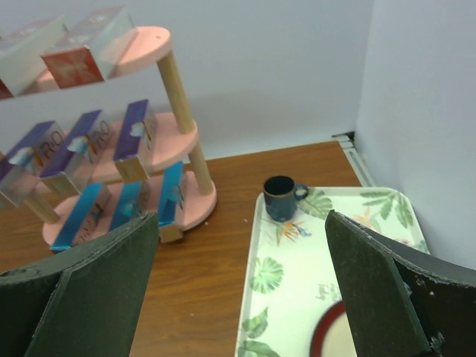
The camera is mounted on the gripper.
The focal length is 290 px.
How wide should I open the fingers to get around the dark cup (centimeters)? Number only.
7.1
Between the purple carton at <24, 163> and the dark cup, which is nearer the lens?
purple carton
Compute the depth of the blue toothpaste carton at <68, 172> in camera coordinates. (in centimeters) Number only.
43.2
